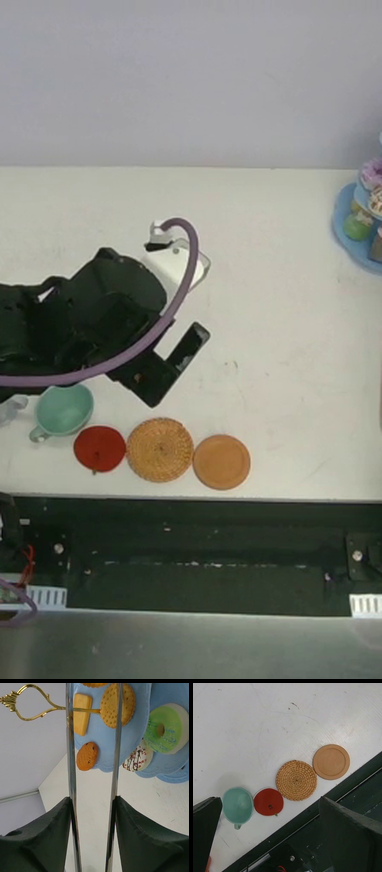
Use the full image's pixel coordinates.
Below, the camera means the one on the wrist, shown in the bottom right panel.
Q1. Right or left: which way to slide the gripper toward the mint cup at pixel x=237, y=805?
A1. Left for the mint cup at pixel x=237, y=805.

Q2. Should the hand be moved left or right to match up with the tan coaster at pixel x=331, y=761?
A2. I'm going with right.

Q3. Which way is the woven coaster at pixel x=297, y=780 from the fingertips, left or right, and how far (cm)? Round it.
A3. From here, 7 cm right.

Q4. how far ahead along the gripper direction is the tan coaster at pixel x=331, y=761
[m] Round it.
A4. Around 0.23 m forward.

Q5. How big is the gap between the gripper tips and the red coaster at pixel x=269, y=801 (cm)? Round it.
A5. About 33 cm from the red coaster at pixel x=269, y=801.

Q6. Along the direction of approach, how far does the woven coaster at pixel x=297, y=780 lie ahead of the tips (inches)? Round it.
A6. 8 in or so.

